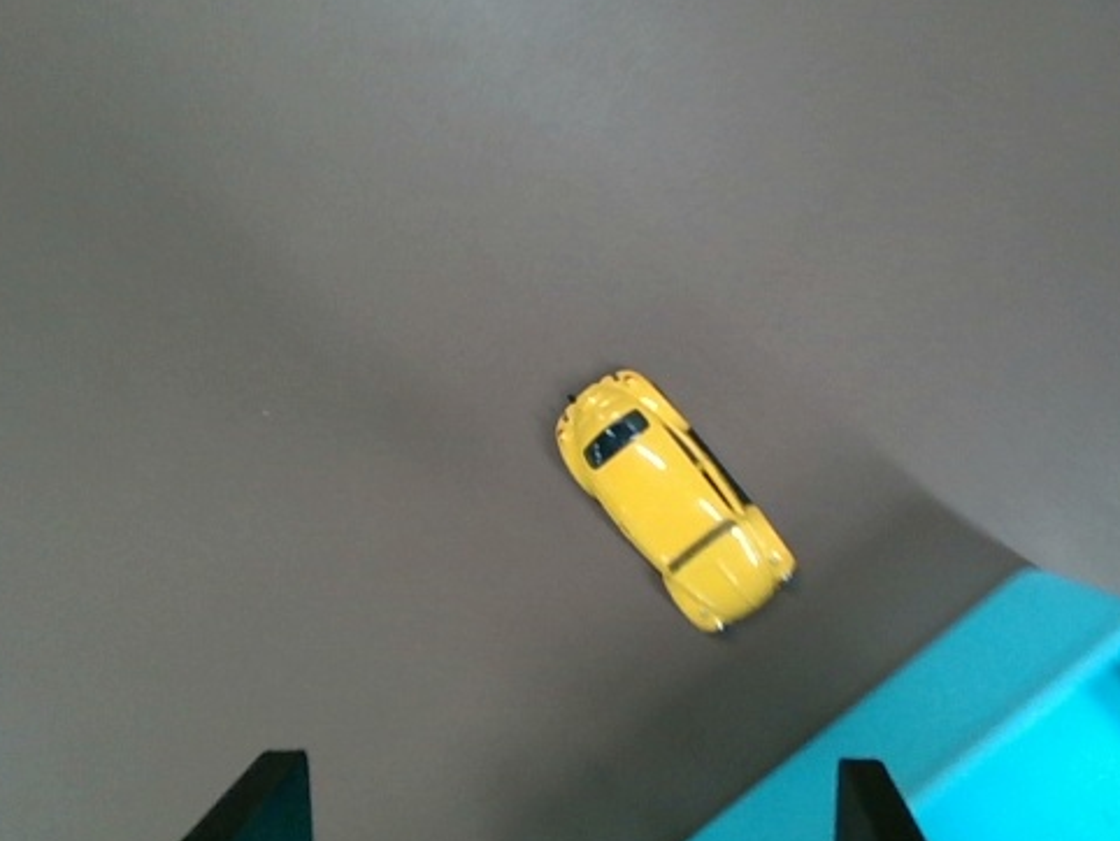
(1) The car: how long?
Solution: roughly 0.104 metres
(2) Tell me the width of the car in the real world.
Solution: roughly 0.044 metres
(3) Q: distance between the bin at (1009, 821) and the car at (670, 498)?
Solution: roughly 0.195 metres
(4) Please report the distance between the lens and the bin.
Solution: roughly 0.359 metres
